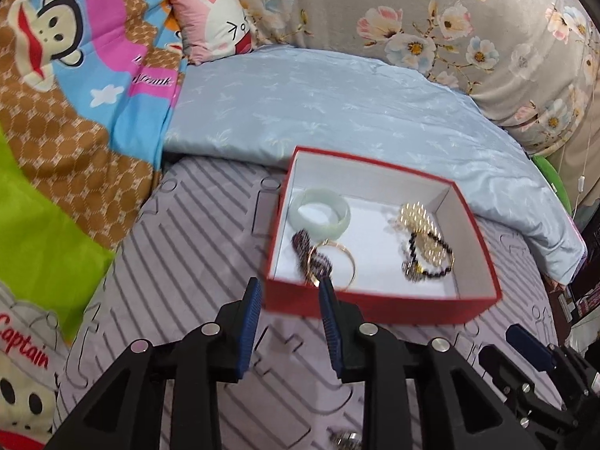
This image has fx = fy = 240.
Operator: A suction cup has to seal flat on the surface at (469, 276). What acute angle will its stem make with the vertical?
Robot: 88°
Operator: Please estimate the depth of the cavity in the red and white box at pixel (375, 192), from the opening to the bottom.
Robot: 0.064 m
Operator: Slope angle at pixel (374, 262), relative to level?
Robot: 0°
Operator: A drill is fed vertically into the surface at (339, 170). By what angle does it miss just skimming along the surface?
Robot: 3°
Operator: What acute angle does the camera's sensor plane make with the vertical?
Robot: 48°
